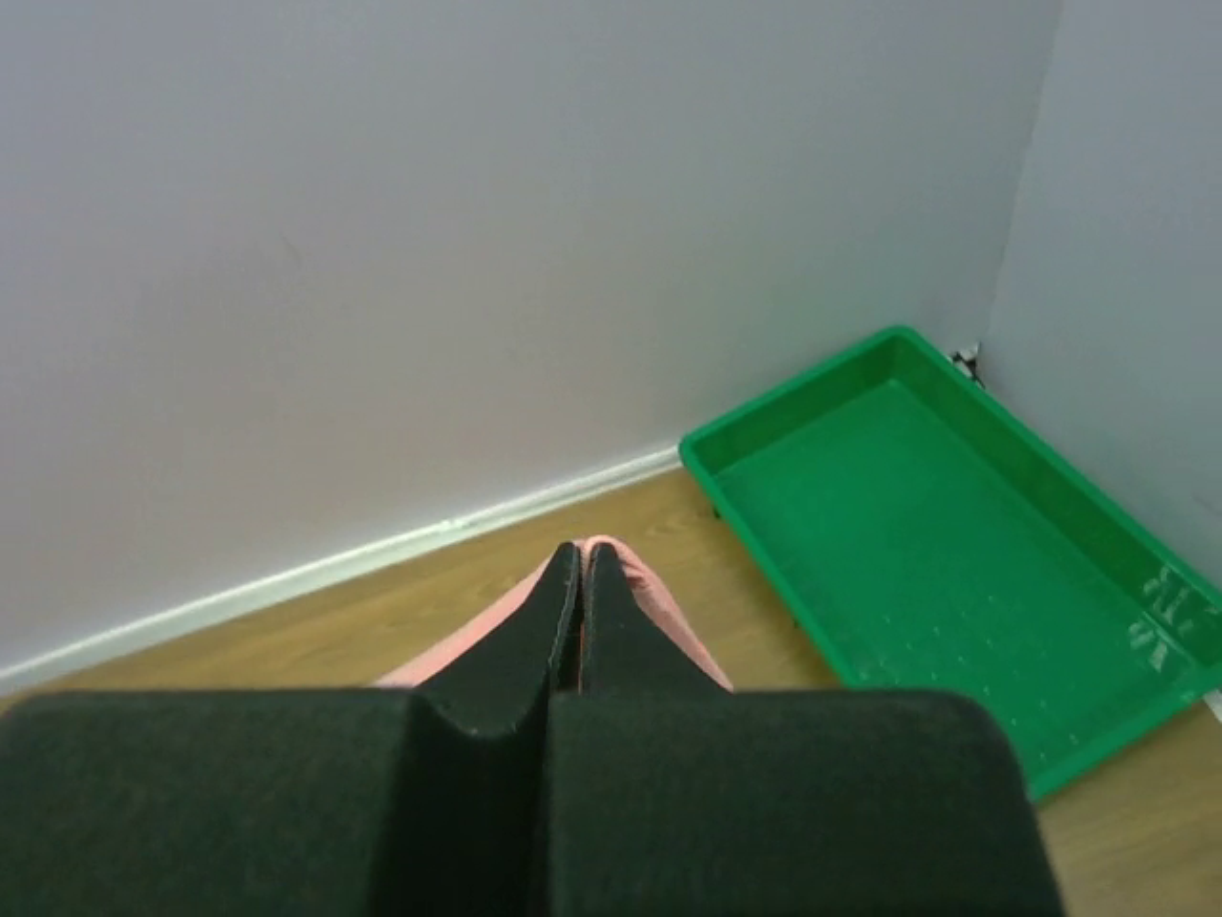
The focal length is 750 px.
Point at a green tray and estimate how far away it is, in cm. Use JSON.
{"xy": [944, 554], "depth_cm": 61.4}
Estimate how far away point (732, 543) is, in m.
0.67
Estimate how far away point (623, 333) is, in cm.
62.9
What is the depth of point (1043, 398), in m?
0.66
